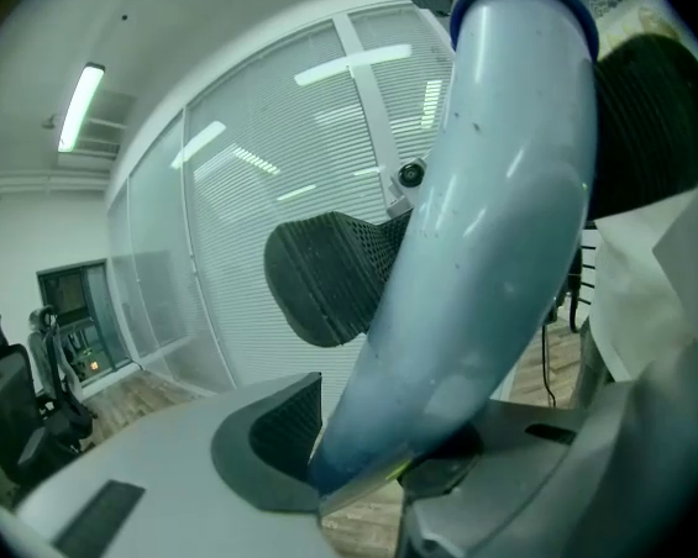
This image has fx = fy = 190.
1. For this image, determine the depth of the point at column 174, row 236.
~104.6 centimeters
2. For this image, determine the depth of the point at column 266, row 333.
~99.6 centimeters
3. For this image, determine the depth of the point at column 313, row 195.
~78.8 centimeters
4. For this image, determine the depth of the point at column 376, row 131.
~66.1 centimeters
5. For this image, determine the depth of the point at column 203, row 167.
~89.2 centimeters
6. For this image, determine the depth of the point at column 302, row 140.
~74.3 centimeters
